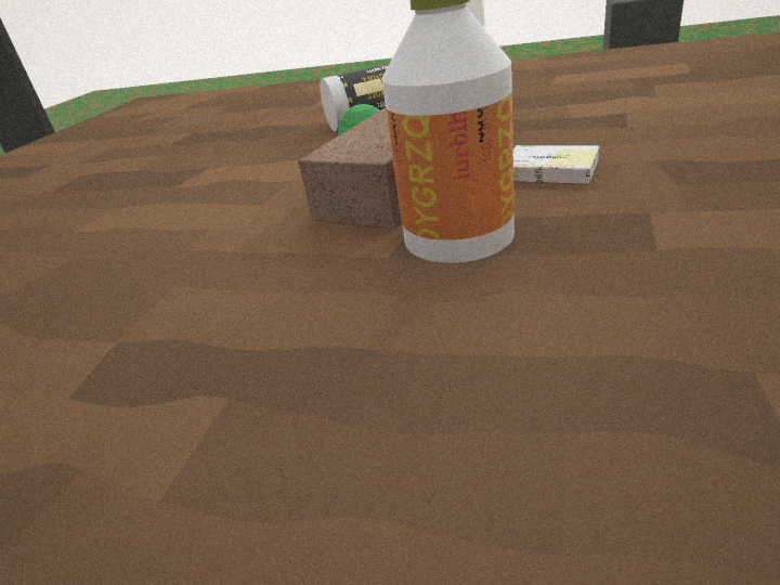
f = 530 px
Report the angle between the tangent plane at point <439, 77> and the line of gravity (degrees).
37°
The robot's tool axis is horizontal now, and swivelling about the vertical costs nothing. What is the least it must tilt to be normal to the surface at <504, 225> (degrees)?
1°
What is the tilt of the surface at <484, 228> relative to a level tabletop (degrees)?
90°
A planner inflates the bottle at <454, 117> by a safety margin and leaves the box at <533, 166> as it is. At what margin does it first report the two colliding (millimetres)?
54 millimeters
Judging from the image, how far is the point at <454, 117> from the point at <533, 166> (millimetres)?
142 millimeters
